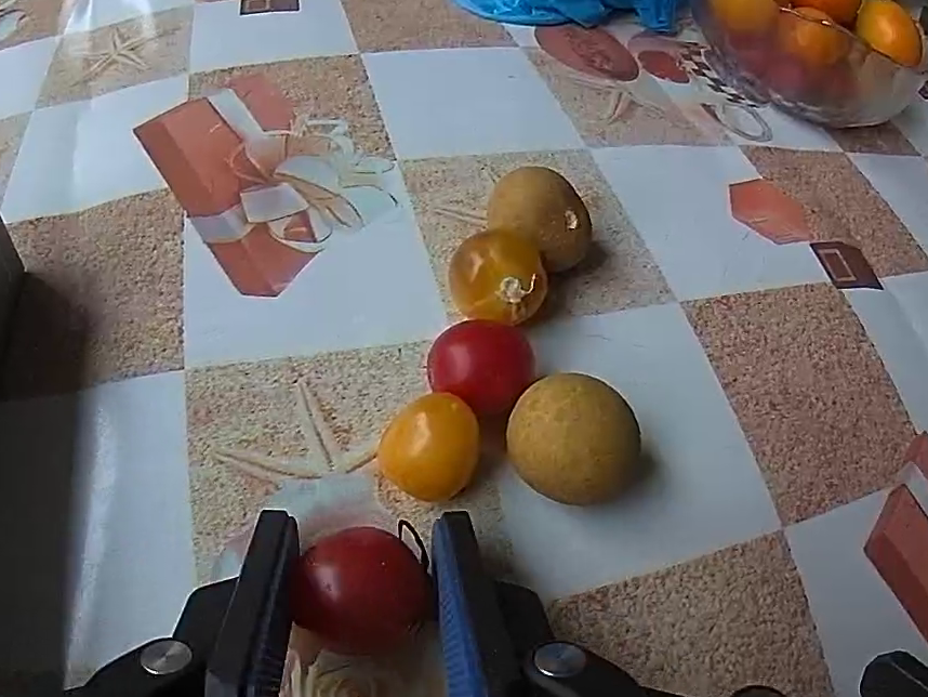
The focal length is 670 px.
The breadth of the yellow fruit seen at (429, 445) is about 2.0 cm.
Between the small red fruit seen at (361, 588) and the worktop seen at (619, 185), the object deeper in the scene is the worktop.
From the lens, the yellow fruit seen at (429, 445) is about 12.5 cm away.
